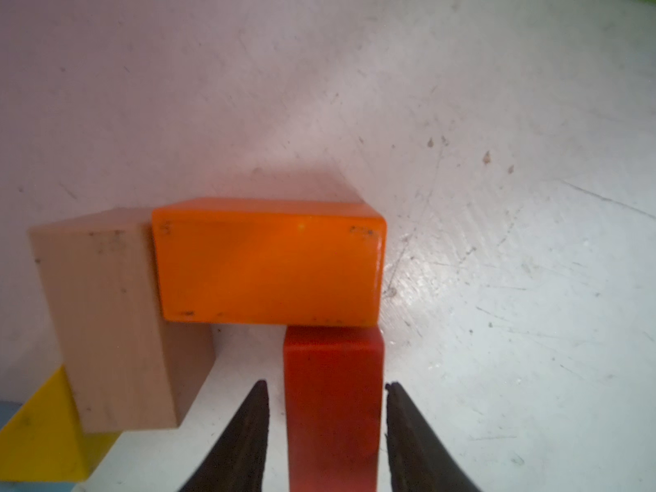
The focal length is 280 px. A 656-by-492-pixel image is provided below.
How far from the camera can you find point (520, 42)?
8.6 centimetres

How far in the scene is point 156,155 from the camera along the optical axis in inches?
3.60

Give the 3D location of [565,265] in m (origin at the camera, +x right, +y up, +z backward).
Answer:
(0.090, -0.007, -0.106)

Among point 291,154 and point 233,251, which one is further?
point 291,154

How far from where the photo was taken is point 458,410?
122 millimetres

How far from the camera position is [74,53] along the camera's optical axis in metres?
0.083

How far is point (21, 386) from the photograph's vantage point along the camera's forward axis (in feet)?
0.370

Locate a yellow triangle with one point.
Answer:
(40,434)

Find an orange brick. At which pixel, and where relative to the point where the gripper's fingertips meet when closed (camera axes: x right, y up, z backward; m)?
(269, 263), offset (-0.014, 0.045, 0.024)

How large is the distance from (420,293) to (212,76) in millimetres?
101

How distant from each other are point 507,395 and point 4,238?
204mm

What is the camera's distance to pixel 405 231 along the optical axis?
0.101 m

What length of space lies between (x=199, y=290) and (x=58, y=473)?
0.078 meters

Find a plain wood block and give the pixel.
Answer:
(108, 307)

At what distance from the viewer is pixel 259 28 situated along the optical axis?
83 millimetres

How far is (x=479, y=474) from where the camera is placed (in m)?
0.131

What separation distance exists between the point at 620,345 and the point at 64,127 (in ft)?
0.726

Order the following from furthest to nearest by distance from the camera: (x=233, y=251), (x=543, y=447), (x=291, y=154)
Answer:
(x=543, y=447), (x=291, y=154), (x=233, y=251)

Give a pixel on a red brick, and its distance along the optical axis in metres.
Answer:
[332,408], 0.079 metres

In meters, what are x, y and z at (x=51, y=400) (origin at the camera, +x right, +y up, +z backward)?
(-0.082, -0.043, -0.081)

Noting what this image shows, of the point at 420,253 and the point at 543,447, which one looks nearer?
the point at 420,253
